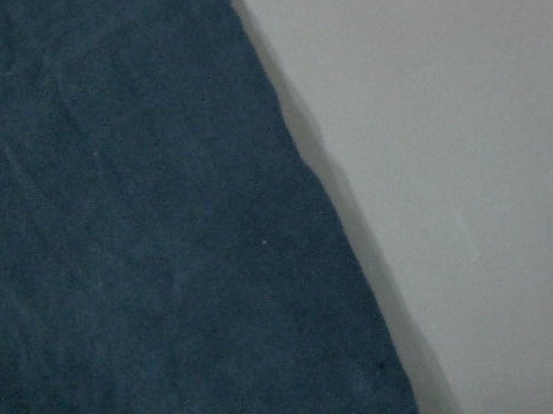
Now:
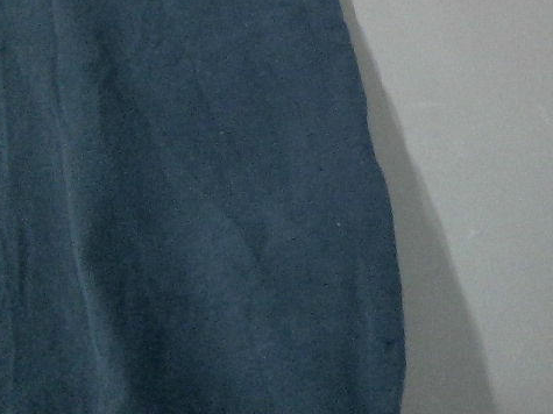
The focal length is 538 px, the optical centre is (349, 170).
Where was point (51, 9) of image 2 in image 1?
out of view
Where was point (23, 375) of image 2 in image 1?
out of view
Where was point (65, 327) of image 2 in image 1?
out of view
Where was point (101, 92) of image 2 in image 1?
out of view
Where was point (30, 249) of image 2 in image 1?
out of view
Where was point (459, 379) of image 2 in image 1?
out of view
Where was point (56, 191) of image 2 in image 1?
out of view
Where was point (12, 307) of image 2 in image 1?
out of view
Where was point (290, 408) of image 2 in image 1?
out of view
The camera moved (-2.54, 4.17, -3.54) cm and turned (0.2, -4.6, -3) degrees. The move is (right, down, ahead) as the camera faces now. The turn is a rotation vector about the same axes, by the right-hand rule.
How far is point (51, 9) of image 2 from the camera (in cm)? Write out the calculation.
Same point in image 1: out of view, so can't triangulate
Depth ≈ 23.7 cm
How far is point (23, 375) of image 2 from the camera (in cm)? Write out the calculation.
Same point in image 1: out of view, so can't triangulate
Depth ≈ 20.4 cm
